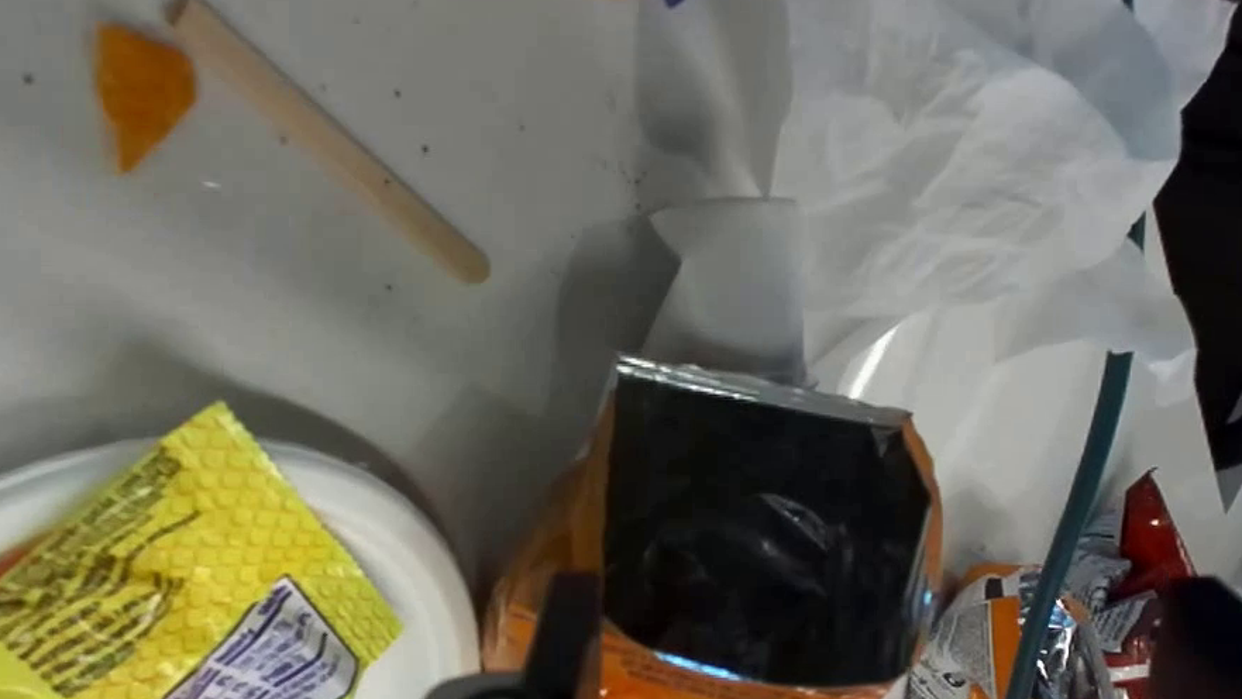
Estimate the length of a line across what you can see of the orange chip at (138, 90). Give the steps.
Actual size ≈ 1.5 cm
Endpoints: (99, 101), (196, 75)
Size in the image = sqrt((196 - 99)^2 + (101 - 75)^2) = 100 px
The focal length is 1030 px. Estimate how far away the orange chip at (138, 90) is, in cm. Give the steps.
Depth = focal length * actual size / size in the image = 1030 * 1.5 / 100 = 15.4 cm
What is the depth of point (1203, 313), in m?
1.013
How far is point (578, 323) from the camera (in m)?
0.253
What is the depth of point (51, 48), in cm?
15.4
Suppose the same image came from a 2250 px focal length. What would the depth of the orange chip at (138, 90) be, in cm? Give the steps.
Depth = focal length * actual size / size in the image = 2250 * 1.5 / 100 = 33.8 cm
